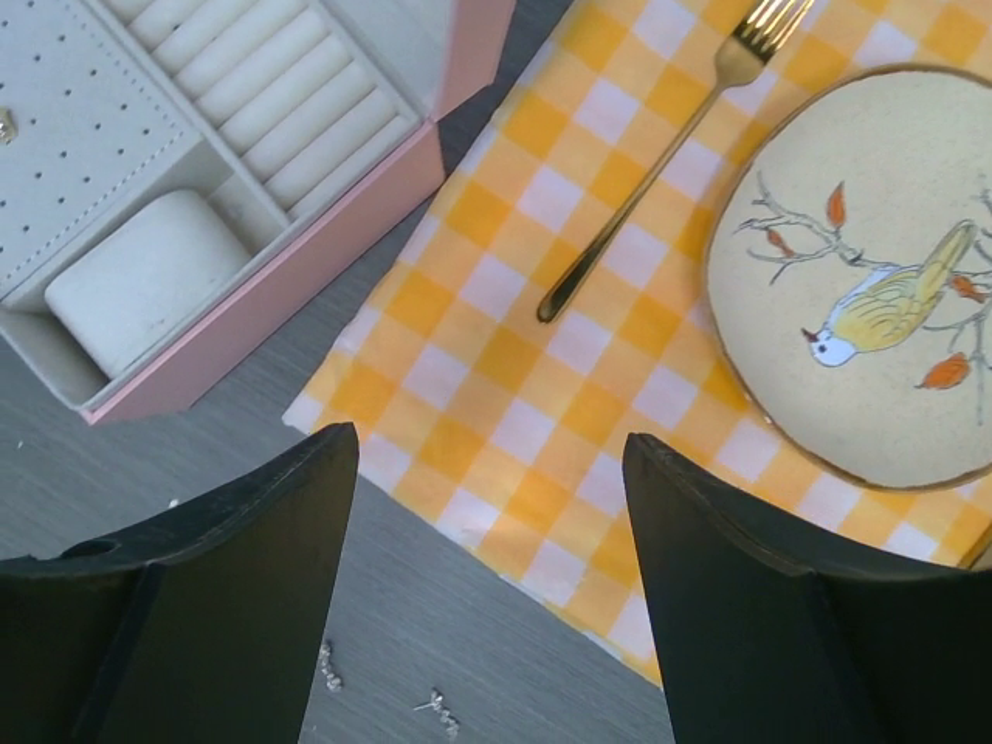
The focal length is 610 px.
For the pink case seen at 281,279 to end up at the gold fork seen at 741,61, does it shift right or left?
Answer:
Right.
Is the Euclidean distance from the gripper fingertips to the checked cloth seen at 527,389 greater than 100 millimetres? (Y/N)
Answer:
Y.
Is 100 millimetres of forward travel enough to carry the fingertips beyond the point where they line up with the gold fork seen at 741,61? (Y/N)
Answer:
N.
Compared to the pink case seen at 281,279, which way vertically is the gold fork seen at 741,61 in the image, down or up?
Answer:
Up.
